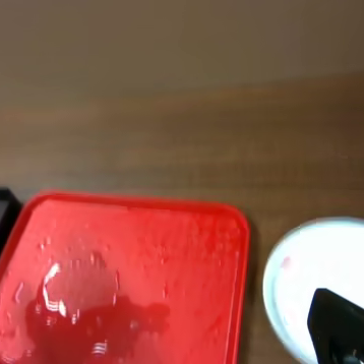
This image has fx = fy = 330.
<question>Forward gap along the approach axis between gripper tips and the plate seen at [357, 285]?</question>
<answer>~24.0 cm</answer>
<question>Give the lateral move that would center the gripper on the plate seen at [357, 285].</question>
<answer>right 25.0 cm</answer>
